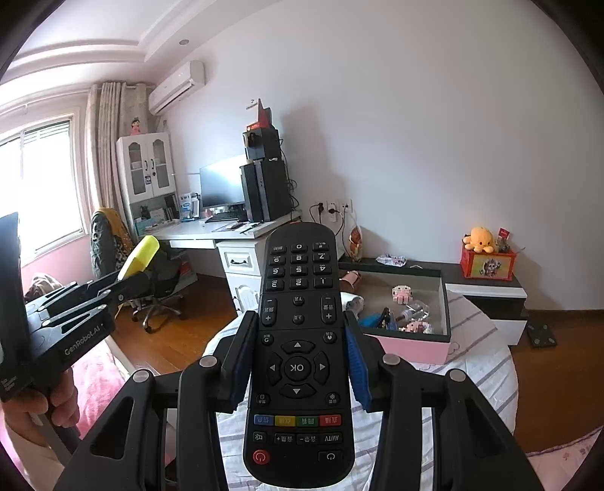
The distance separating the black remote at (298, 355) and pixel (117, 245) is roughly 1.97 m.
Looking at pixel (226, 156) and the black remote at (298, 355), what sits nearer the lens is the black remote at (298, 355).
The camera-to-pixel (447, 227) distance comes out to 1.16 m.
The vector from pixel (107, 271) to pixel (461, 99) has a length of 2.61 m.
